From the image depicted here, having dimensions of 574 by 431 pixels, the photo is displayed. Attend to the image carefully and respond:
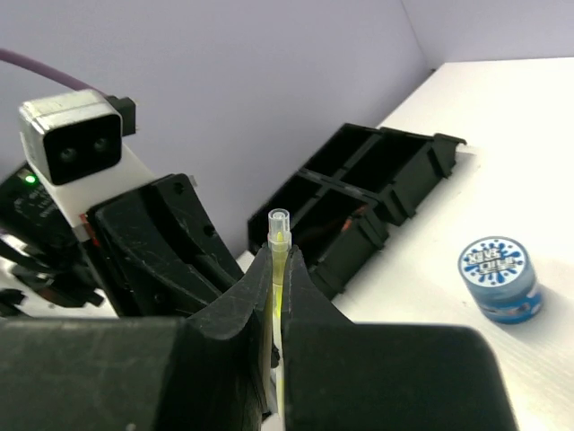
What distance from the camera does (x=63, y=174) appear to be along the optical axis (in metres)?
0.19

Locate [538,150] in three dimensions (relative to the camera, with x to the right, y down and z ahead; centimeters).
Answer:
(34.3, -8.8, 48.9)

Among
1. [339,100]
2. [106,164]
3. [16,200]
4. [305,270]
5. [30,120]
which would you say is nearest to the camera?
[305,270]

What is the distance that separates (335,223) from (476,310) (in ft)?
0.90

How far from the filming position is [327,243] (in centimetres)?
61.5

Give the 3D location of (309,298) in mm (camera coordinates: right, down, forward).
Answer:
(4, 22, 92)

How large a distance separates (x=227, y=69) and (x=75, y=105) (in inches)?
20.91

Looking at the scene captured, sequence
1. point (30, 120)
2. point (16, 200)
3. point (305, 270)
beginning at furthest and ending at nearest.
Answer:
1. point (16, 200)
2. point (30, 120)
3. point (305, 270)

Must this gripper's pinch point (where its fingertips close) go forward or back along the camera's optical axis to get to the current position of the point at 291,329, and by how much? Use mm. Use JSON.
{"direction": "back", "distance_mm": 115}

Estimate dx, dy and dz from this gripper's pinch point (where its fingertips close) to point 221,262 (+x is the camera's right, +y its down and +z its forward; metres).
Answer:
(-0.036, 0.009, 0.054)

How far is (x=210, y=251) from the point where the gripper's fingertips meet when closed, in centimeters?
7.0

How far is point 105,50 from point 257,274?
2.046 feet

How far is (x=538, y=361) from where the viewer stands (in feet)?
1.07

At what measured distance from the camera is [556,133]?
49.1 cm

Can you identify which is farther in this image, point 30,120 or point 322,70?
point 322,70

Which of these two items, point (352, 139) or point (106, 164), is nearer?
point (106, 164)

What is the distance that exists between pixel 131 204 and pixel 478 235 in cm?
42.1

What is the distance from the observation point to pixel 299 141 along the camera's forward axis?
77.6 cm

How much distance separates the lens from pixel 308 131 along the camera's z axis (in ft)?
2.55

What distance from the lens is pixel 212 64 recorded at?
65.1 cm

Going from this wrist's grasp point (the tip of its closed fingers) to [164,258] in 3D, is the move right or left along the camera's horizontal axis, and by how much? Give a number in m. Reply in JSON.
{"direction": "left", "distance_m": 0.065}

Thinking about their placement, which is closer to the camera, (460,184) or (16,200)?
(16,200)

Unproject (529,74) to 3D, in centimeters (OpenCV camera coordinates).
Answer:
(41.0, -24.2, 60.8)

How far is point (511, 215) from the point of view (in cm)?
44.7

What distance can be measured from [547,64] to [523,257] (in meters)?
0.46

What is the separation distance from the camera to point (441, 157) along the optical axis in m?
0.53
